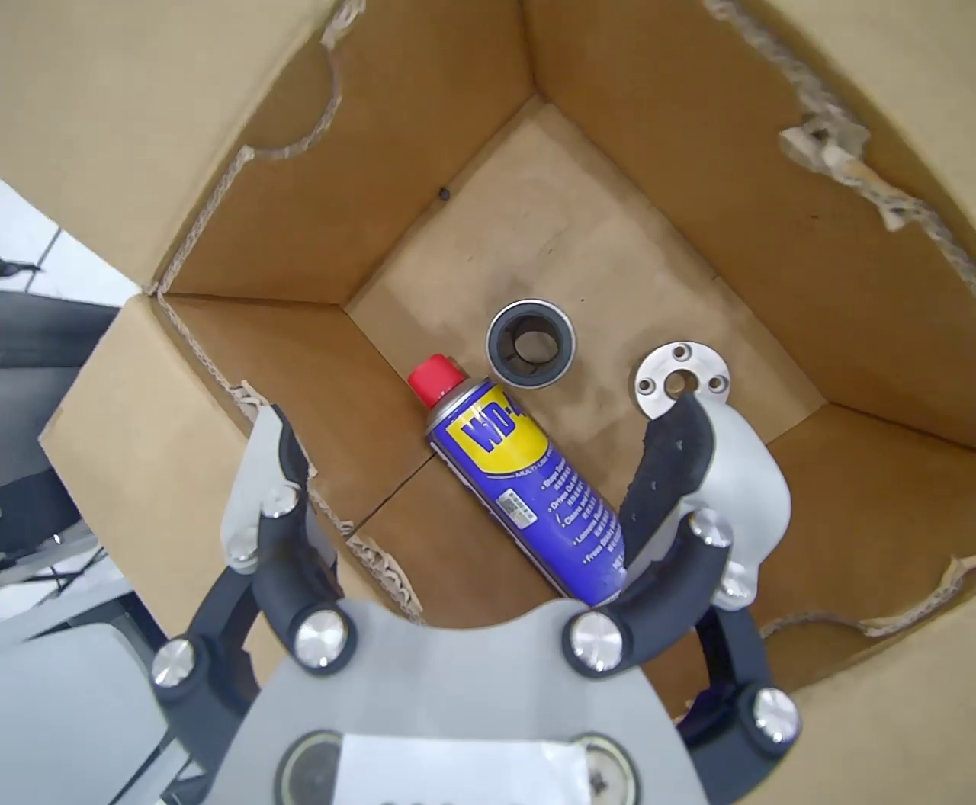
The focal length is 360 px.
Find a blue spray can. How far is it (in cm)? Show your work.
Location: (526, 488)
Edge pixels: (486, 507), (556, 447)
Size in the image = √((556 − 486)² + (507 − 447)²) = 92 px
Physical size ≈ 6.1 cm
Depth = focal length × physical size / size in the image = 360 × 6.1 / 92 = 23.9 cm
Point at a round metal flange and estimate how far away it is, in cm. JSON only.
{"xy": [682, 381], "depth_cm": 24.0}
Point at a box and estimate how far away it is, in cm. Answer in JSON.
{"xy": [648, 114], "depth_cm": 16.5}
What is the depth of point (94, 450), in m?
0.172
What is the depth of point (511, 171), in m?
0.256
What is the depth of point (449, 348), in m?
0.291
